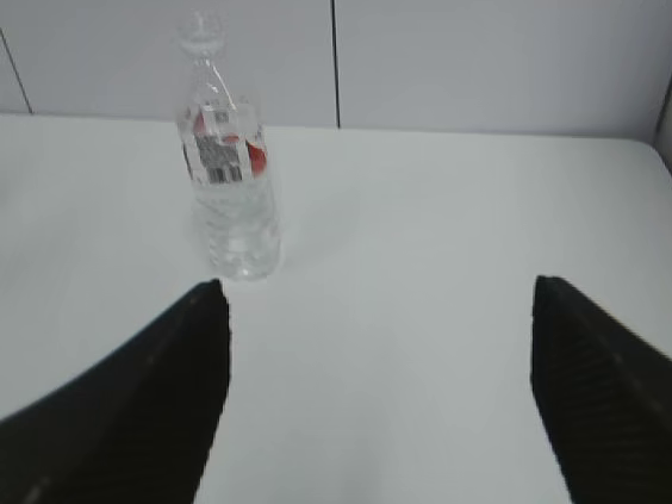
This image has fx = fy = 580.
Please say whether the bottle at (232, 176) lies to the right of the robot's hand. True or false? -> False
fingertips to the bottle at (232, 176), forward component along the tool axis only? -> ~13.1 in
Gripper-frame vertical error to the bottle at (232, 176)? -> Down 4.1 in
